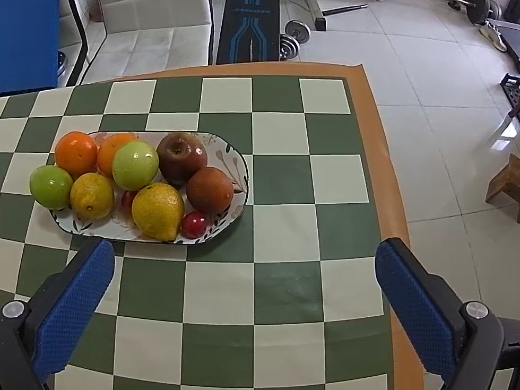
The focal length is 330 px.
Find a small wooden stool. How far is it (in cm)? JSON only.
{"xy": [518, 180], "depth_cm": 102.5}
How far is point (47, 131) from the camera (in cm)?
49.1
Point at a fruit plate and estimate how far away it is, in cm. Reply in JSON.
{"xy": [223, 156], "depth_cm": 44.0}
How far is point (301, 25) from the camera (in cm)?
166.5
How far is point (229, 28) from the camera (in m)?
1.572
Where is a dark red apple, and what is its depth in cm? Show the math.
Location: (182, 154)
Opposite edges: (160, 171), (199, 140)
Span in the image = √((199 - 160)² + (171 - 140)²) = 50 px
True span ≈ 6.1 cm
Distance = focal length × true span / span in the image = 330 × 6.1 / 50 = 40.3 cm
